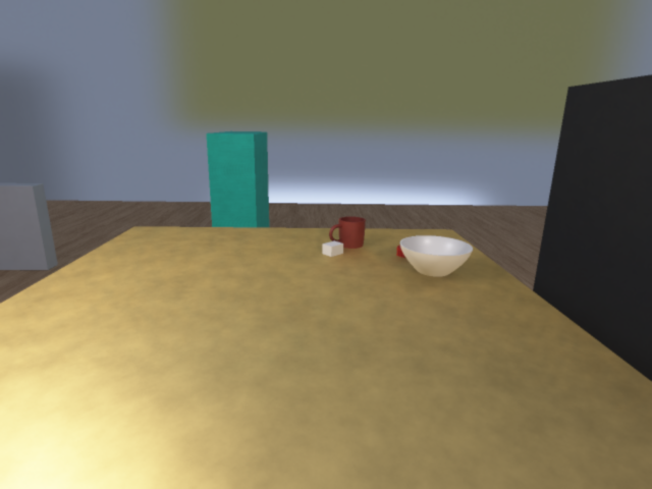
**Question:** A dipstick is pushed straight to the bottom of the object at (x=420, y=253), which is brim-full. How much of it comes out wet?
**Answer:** 62mm

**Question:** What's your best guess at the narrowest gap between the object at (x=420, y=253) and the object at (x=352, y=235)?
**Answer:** 160mm

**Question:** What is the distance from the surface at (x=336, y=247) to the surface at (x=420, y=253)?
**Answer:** 258mm

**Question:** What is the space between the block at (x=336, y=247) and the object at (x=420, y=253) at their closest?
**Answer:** 171mm

